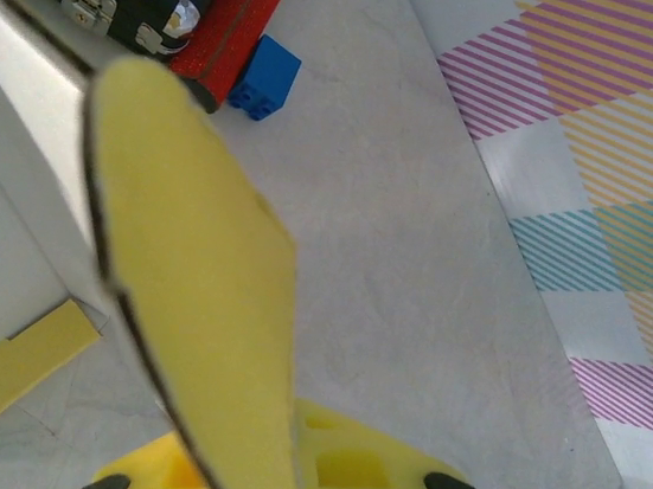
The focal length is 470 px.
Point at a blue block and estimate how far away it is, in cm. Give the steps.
Position in the image: (258, 94)
Opposite edges: (247, 114), (284, 48)
Size in the image = √((284 − 247)² + (114 − 48)²) = 76 px
Real size ≈ 4.9 cm
Distance from the camera = focal length × real size / size in the image = 470 × 4.9 / 76 = 30.3 cm
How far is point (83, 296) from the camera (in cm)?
27.1
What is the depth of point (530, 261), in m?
0.475
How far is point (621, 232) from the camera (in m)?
0.394
